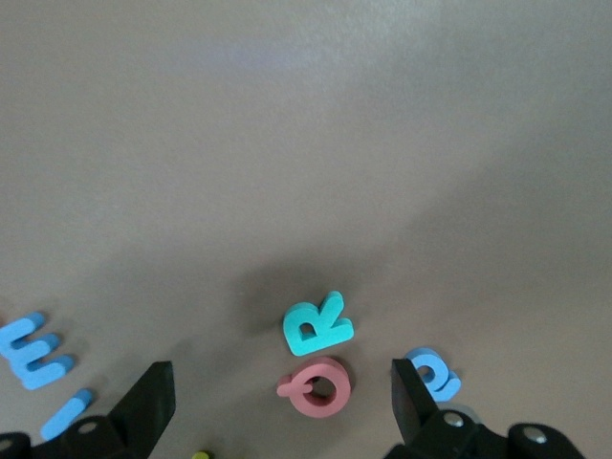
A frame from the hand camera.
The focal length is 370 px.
Depth reading at the blue round lowercase letter at x=434, y=373? Answer in cm.
Roughly 19.8 cm.

Could you estimate how far the spot at x=68, y=281 is from the camera? Answer in cm.
Roughly 18.9 cm.

Let me know the depth of the spot at x=297, y=47. Answer in cm.
Roughly 16.9 cm.

How far does the camera sit from the spot at x=124, y=174? Answer in cm.
Roughly 17.8 cm.

The spot at x=287, y=17 and the spot at x=172, y=445: how much farther off is the second one? Answer in cm.
Roughly 4.4 cm.

What's the depth to the spot at x=392, y=341? Answer in cm.
Roughly 20.1 cm.

